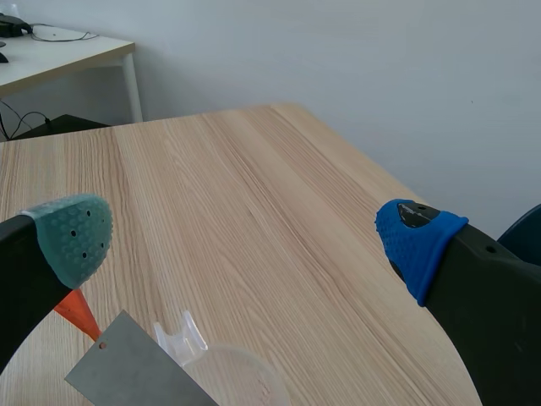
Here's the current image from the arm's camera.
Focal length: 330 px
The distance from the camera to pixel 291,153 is 23 inches.
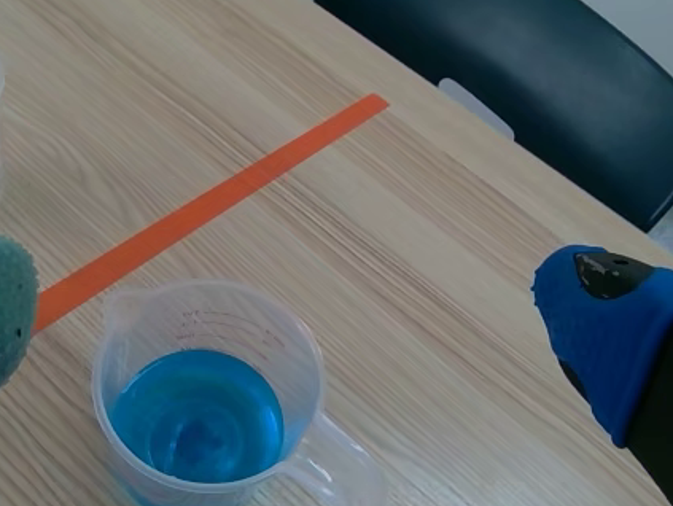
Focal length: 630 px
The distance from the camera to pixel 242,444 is 12 inches.
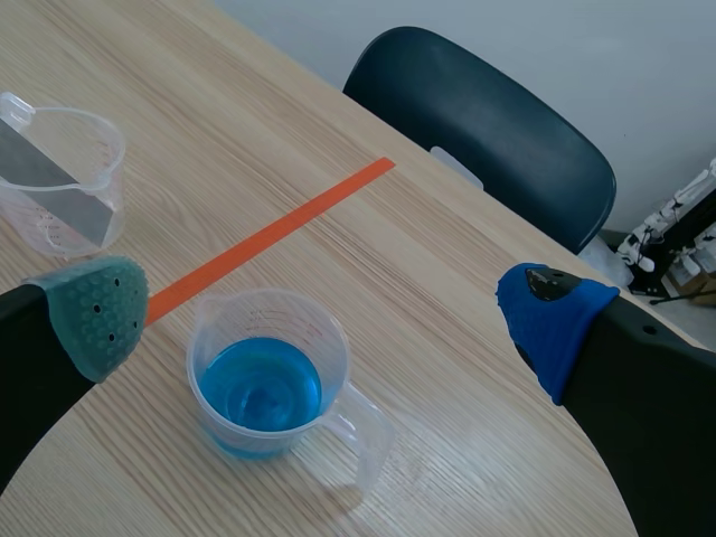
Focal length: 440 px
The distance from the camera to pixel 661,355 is 3 inches.
